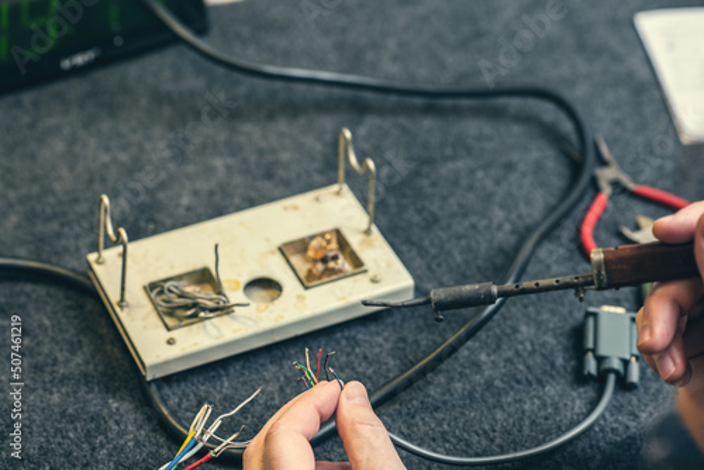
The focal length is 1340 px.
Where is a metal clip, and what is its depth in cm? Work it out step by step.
Location: (114, 239)
Endpoints: (102, 194), (126, 306)
Span in the image = sqrt((126 - 102)^2 + (306 - 194)^2) = 115 px
Real span ≈ 6.0 cm
Distance from the camera = focal length * real span / span in the image = 1340 * 6.0 / 115 = 69.9 cm
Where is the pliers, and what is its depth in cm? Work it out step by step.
Location: (606, 190)
Endpoints: (582, 220), (649, 186)
Span in the image = sqrt((649 - 582)^2 + (220 - 186)^2) = 75 px
Real span ≈ 4.2 cm
Distance from the camera = focal length * real span / span in the image = 1340 * 4.2 / 75 = 75.0 cm
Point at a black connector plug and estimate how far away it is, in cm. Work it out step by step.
Location: (611, 344)
Endpoints: (601, 307), (627, 387)
Span in the image = sqrt((627 - 601)^2 + (387 - 307)^2) = 84 px
Real span ≈ 4.2 cm
Distance from the camera = focal length * real span / span in the image = 1340 * 4.2 / 84 = 67.0 cm
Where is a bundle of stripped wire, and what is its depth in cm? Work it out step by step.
Location: (190, 301)
Endpoints: (149, 293), (247, 306)
Span in the image = sqrt((247 - 149)^2 + (306 - 293)^2) = 99 px
Real span ≈ 4.8 cm
Distance from the camera = focal length * real span / span in the image = 1340 * 4.8 / 99 = 65.0 cm
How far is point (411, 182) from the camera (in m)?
0.767
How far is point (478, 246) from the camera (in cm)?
73.2
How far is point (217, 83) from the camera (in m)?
0.829
